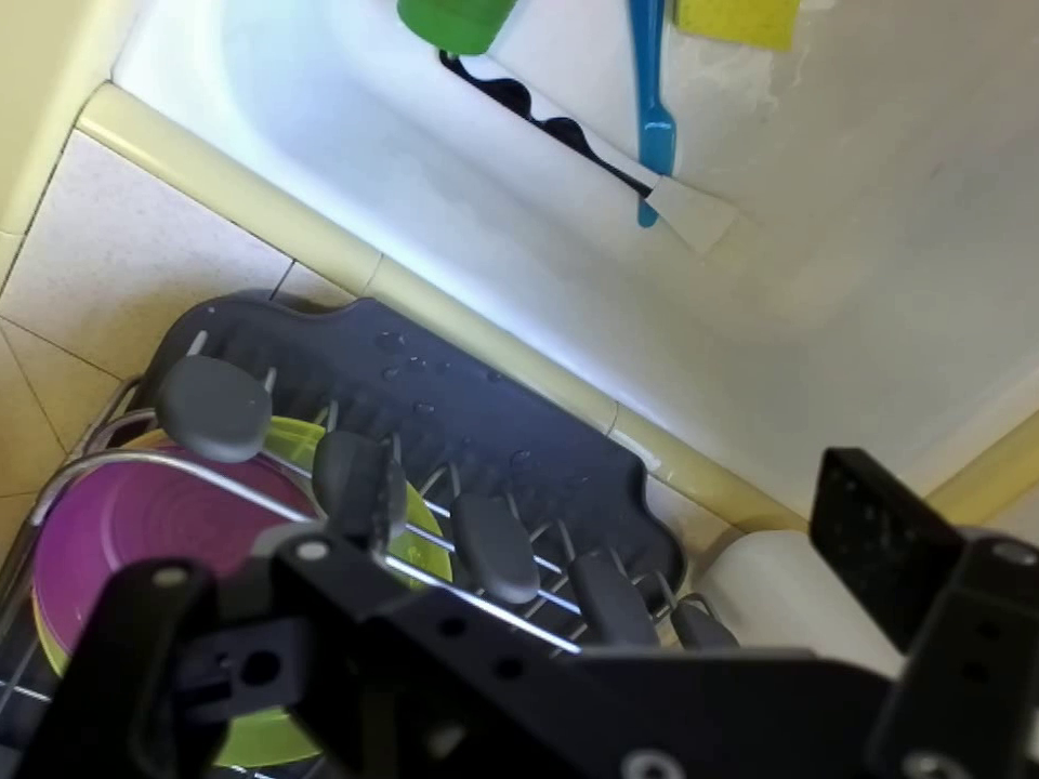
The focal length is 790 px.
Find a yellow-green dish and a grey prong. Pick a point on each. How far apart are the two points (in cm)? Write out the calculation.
Yellow-green dish: at (265, 738), depth ≈ 39.9 cm
Grey prong: at (211, 410), depth ≈ 27.1 cm
Offset in the image plane ≈ 16.8 cm
Depth offset = 39.9 - 27.1 = 12.8 cm
Distance = sqrt(offset in the image plane^2 + depth offset^2) = sqrt(16.8^2 + 12.8^2) = 21.1 cm
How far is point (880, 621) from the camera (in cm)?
13.6
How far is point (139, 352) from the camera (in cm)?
39.8
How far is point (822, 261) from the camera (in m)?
0.525
